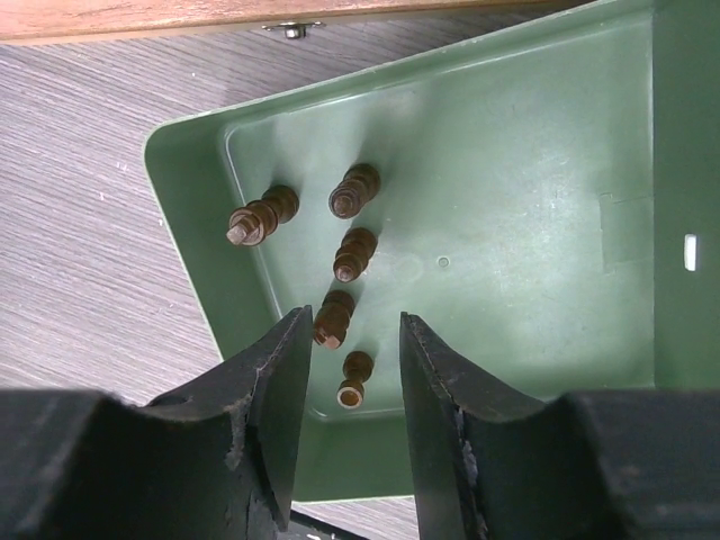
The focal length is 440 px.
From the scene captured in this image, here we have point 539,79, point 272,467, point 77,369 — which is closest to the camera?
point 272,467

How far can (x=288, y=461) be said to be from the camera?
0.352 ft

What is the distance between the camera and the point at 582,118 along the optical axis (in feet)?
0.61

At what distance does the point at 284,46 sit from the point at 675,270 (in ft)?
0.64

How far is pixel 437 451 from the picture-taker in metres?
0.08

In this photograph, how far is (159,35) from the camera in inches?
7.14

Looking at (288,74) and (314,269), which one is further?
(314,269)

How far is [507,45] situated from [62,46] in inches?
8.06

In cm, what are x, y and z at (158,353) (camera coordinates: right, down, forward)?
(-12.5, 5.2, 26.9)

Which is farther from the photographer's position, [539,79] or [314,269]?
[314,269]

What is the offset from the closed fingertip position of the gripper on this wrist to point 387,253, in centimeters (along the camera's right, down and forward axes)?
(1.6, -2.6, 7.1)

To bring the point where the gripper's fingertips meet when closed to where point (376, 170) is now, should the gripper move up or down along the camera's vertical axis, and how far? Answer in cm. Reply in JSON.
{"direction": "up", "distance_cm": 6.4}

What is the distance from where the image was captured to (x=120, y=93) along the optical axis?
0.21 meters

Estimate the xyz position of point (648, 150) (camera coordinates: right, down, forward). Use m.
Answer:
(0.123, -0.051, 0.187)

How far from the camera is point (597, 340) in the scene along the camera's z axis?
0.22m

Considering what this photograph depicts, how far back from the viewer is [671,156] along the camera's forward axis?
0.570ft

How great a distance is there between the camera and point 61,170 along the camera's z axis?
23.2cm

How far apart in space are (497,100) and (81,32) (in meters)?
0.18

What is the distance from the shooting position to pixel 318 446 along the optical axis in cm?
24.9

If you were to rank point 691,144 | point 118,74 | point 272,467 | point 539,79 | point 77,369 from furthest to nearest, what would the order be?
1. point 77,369
2. point 118,74
3. point 539,79
4. point 691,144
5. point 272,467

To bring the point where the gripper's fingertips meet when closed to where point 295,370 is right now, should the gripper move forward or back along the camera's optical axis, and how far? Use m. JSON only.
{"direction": "back", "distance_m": 0.032}

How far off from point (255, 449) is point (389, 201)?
0.15 metres

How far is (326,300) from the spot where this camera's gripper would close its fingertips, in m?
0.08

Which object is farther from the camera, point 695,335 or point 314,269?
point 314,269

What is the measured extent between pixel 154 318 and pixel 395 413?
0.15 metres

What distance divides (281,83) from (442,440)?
17.7 cm

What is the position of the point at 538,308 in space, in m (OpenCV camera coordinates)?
(0.088, 0.020, 0.220)
